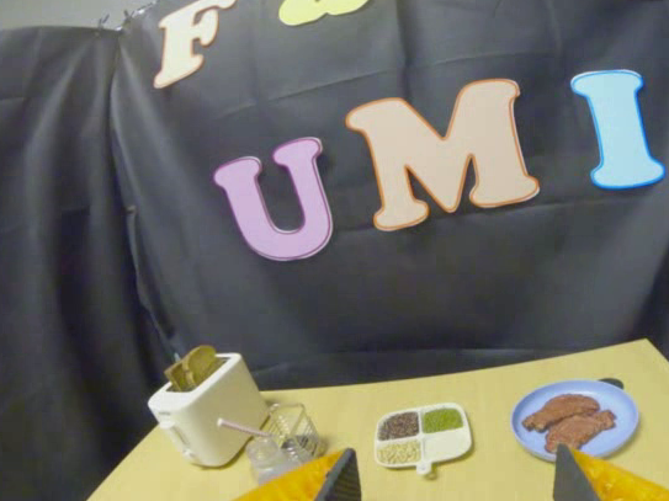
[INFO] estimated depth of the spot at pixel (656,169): 62.9 centimeters
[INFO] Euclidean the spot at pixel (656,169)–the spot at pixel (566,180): 20.5 centimeters
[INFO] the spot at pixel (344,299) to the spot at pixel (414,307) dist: 17.6 centimeters
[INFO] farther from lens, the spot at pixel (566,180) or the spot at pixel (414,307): The spot at pixel (414,307)
